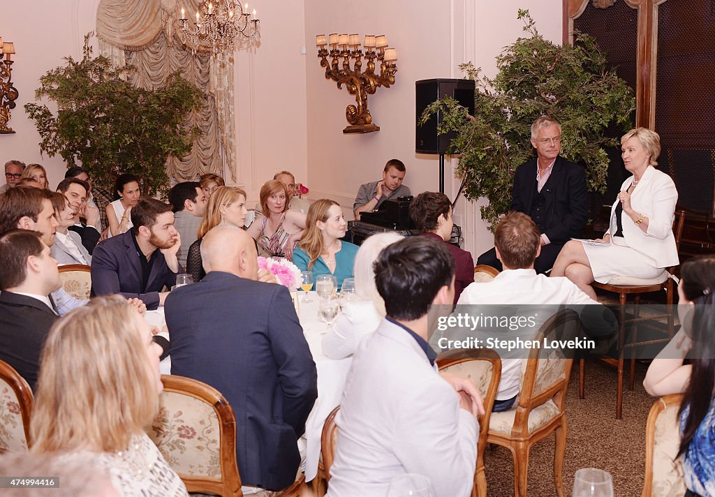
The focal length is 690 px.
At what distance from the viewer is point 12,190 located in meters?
3.90

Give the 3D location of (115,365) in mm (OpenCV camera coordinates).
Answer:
(-530, 256, 1512)

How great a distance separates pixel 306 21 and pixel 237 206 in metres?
6.19

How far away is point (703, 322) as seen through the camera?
6.13 feet

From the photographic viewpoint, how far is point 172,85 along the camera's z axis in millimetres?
7758

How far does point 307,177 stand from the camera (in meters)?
10.3

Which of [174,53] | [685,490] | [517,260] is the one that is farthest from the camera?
[174,53]

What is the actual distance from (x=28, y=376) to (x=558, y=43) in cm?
545

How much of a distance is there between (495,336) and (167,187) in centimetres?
630

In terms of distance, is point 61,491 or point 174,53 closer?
point 61,491

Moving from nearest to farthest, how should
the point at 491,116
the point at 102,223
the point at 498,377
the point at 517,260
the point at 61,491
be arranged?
1. the point at 61,491
2. the point at 498,377
3. the point at 517,260
4. the point at 491,116
5. the point at 102,223

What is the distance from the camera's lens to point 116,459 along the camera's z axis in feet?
4.99

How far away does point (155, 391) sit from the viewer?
1599 millimetres

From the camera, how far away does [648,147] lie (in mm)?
4418

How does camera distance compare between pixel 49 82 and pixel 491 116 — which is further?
pixel 49 82

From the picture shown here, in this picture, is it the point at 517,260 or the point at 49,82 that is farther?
the point at 49,82

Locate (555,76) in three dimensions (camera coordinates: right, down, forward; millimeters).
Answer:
(1583, -1376, 5520)

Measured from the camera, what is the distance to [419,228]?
3.79 metres

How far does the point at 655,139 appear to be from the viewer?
4.43m

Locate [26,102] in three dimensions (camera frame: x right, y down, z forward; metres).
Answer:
(-4.07, -1.80, 8.49)

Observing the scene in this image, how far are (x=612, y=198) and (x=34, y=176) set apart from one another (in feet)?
17.6

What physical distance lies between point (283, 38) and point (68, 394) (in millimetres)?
9006

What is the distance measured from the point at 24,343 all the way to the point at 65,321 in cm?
114
